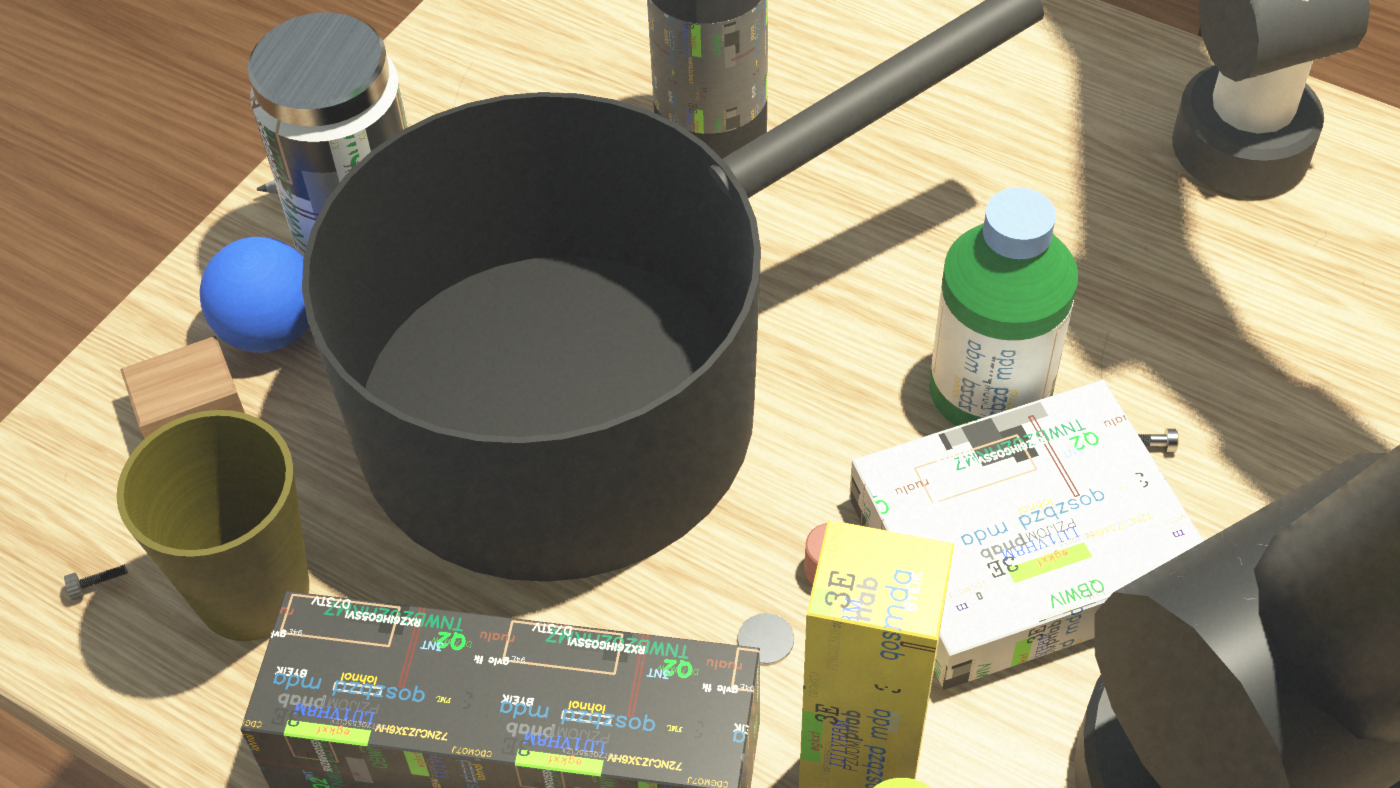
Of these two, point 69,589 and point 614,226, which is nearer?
point 69,589

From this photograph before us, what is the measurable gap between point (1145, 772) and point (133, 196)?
4.895ft

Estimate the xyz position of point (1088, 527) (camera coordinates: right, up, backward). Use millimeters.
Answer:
(171, -59, -807)

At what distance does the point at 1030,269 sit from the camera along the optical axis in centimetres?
79.9

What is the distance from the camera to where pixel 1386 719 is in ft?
1.95

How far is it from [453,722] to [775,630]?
164mm

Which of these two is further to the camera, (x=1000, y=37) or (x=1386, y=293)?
(x=1386, y=293)

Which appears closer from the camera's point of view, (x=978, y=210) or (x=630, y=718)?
(x=630, y=718)

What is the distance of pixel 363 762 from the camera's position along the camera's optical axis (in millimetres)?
729

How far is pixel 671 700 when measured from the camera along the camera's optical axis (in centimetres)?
72.3

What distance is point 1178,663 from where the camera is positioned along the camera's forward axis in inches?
25.24

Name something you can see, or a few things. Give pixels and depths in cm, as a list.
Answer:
- box [870,655]: 63.3 cm
- bolt [1162,439]: 86.4 cm

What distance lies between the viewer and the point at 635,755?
0.71 metres

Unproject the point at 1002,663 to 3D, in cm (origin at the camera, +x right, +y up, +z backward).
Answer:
(13.1, -11.7, -79.8)

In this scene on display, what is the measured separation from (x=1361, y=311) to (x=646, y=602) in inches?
15.32

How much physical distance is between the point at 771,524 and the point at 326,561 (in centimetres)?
20.6

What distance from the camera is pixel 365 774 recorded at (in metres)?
0.74

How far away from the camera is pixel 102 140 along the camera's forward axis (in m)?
2.00
